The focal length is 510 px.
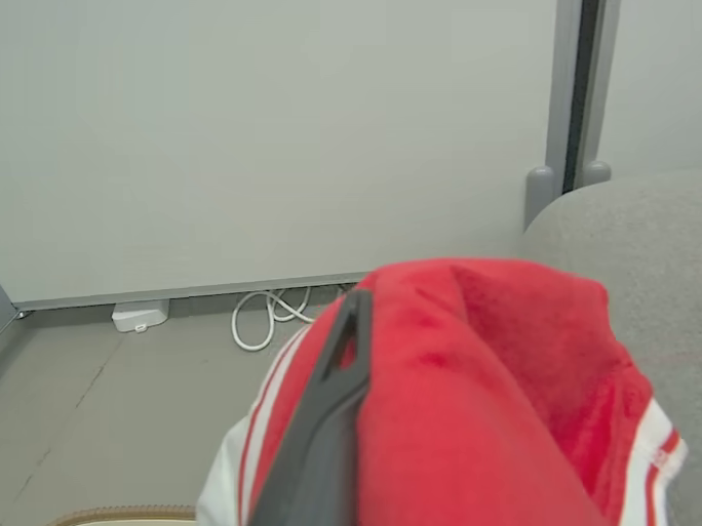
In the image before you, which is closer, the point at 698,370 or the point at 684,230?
the point at 698,370

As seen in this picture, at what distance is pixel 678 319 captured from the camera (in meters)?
0.287

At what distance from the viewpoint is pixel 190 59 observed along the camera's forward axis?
665 mm

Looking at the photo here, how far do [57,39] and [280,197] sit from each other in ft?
1.132

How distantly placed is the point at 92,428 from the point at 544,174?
0.767 meters

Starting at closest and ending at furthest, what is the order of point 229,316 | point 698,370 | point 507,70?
point 698,370, point 507,70, point 229,316

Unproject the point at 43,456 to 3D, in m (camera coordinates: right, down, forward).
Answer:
(-0.441, 0.279, 0.725)

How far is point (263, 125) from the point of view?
71.0 centimetres

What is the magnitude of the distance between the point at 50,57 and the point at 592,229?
27.29 inches

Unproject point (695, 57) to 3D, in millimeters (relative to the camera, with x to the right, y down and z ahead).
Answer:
(438, -263, 612)

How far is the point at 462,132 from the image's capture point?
69.5 cm

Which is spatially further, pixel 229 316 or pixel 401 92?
pixel 229 316

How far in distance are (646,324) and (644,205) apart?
0.143 metres

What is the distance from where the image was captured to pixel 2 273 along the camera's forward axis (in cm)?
89.5

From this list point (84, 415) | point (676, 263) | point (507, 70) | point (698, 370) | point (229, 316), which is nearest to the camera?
point (698, 370)

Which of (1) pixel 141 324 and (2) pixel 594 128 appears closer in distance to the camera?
(2) pixel 594 128

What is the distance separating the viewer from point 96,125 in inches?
28.58

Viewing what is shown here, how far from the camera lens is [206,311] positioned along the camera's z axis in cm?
94.7

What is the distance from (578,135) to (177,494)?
2.379 feet

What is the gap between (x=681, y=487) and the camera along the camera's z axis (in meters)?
0.216

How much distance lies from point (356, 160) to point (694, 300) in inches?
20.11

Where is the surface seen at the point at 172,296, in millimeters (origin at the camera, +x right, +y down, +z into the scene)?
(-313, 60, 899)

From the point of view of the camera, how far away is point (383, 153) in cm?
72.2
